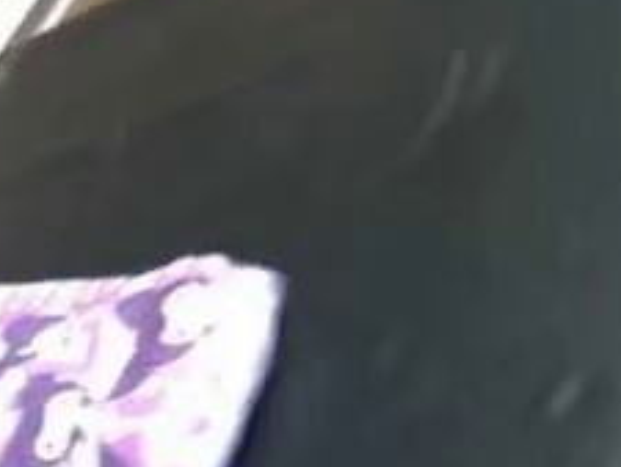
**Question:** Depth to the spot at <238, 440>, please.
**Answer:** 312mm.

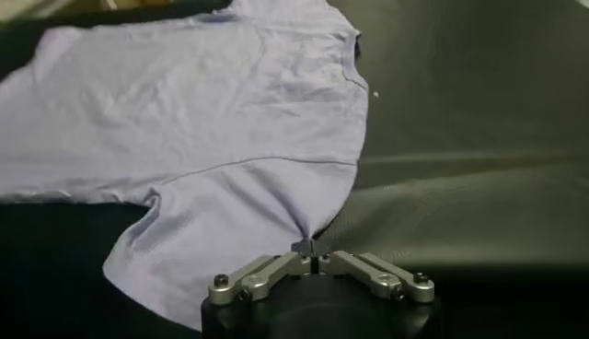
**Question:** Depth to the spot at <552, 247>, please.
**Answer:** 218mm.

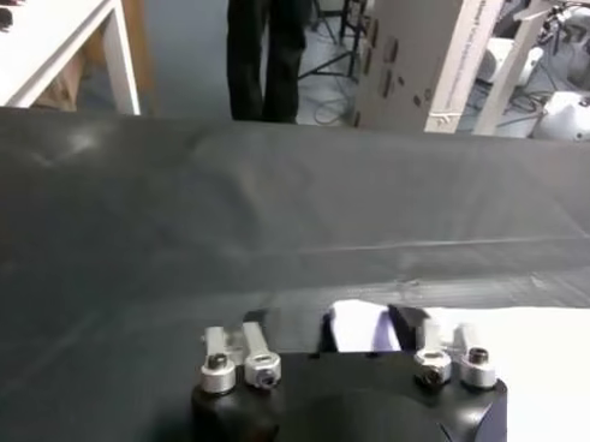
**Question:** Depth to the spot at <419, 249>, please.
**Answer:** 274mm.

